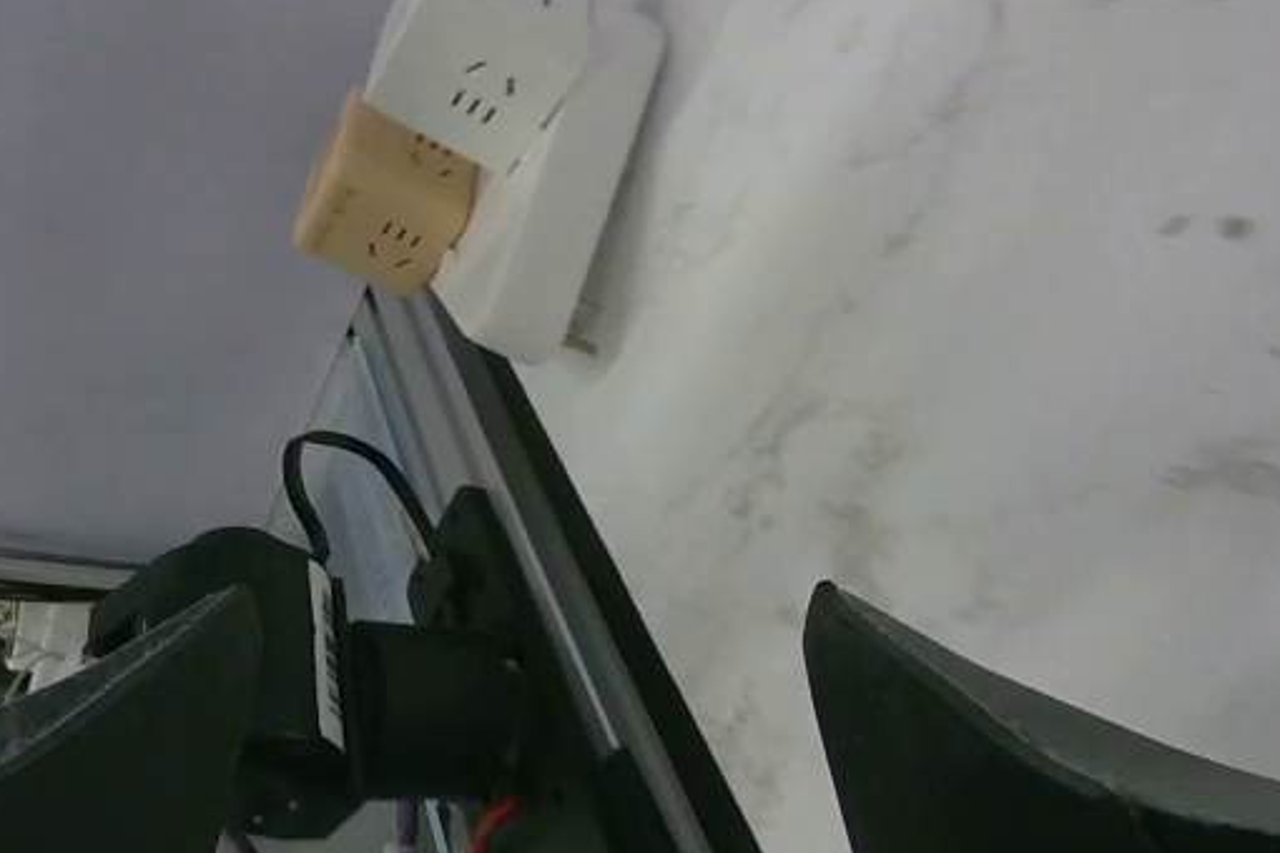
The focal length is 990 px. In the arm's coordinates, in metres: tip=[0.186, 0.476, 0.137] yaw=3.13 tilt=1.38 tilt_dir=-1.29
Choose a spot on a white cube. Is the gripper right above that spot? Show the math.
White cube: pixel (488, 28)
Spot straight below the gripper: (1004, 678)
Error right in the picture: about -0.098 m
Error up in the picture: about 0.223 m
Picture right, in the arm's axes = (cos(yaw), sin(yaw)) = (cos(3.13), sin(3.13)) = (-1.000, 0.012)
Picture up, in the arm's axes = (-sin(yaw), cos(yaw)) = (-0.012, -1.000)
Move = error right * picture right + error up * picture up = -0.098 * (-1.000, 0.012) + 0.223 * (-0.012, -1.000) = (0.095, -0.224) m
Goal = tip + move = (0.186, 0.476) + (0.095, -0.224) = (0.281, 0.252) m
Distance to move = sqrt(0.095^2 + (-0.224)^2) = 0.243 m
Lined up (within 0.02 m)? 0.243 >= 0.02, so no
